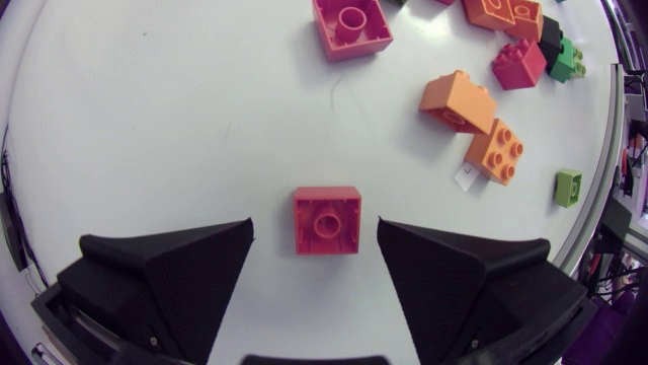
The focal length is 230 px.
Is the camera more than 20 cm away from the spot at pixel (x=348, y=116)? No.
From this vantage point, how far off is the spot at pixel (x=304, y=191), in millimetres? 116 mm.
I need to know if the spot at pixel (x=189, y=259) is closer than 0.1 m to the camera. Yes.
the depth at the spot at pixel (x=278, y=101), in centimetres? 12.0 cm.
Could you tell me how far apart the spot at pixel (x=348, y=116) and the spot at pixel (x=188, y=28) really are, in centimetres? 11.7 cm.
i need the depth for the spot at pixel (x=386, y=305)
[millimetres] 143 mm.
